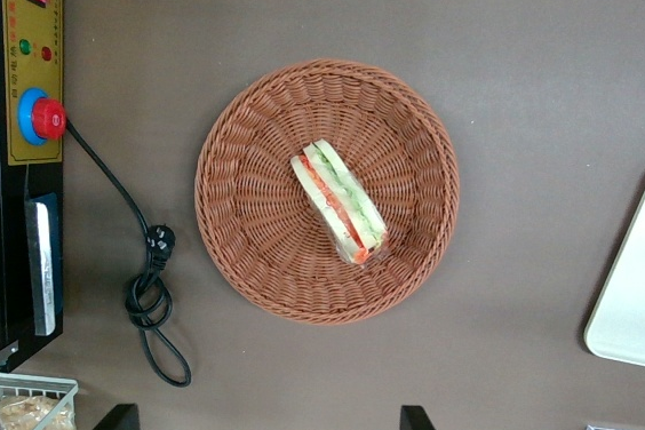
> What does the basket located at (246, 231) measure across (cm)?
roughly 29.2 cm
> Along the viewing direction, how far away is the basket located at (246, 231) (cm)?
roughly 54.7 cm
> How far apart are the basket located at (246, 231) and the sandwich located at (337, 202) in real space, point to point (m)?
roughly 0.140 m
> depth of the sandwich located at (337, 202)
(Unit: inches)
roughly 18.0 in
